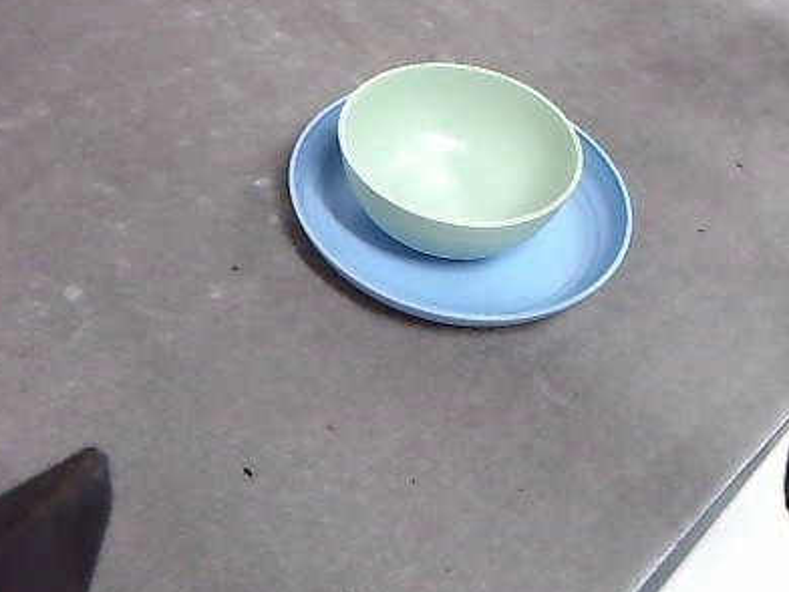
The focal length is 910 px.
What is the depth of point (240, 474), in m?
0.406
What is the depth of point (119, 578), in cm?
36.7
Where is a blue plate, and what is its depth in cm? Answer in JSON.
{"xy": [560, 266], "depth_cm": 51.6}
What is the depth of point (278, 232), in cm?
51.0
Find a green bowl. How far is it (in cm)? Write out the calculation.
Position in the image: (461, 158)
Opposite edges: (347, 105), (556, 209)
Span in the image = sqrt((556 - 347)^2 + (209 - 105)^2) = 233 px
Real span ≈ 13.0 cm
Distance from the camera = focal length * real span / span in the image = 910 * 13.0 / 233 = 50.8 cm
